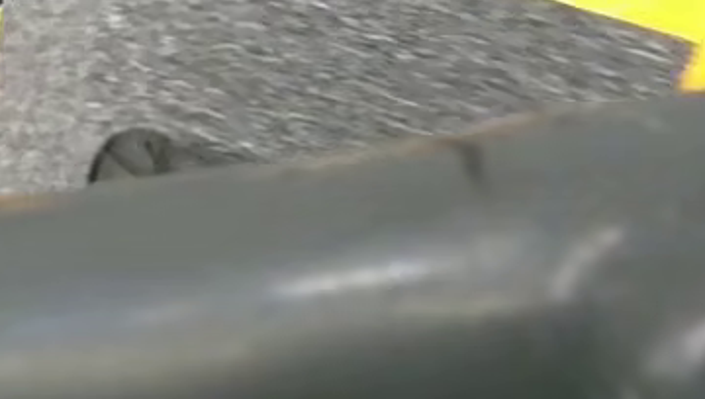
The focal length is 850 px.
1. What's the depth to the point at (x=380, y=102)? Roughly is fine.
approx. 23 centimetres
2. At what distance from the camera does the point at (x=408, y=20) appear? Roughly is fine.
approx. 22 centimetres
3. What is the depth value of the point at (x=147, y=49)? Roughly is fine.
approx. 24 centimetres
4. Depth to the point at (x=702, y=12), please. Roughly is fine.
approx. 21 centimetres
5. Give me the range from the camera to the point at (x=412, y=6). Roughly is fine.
approx. 22 centimetres
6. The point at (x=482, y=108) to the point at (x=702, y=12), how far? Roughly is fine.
approx. 6 centimetres
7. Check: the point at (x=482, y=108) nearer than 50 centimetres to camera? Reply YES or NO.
YES
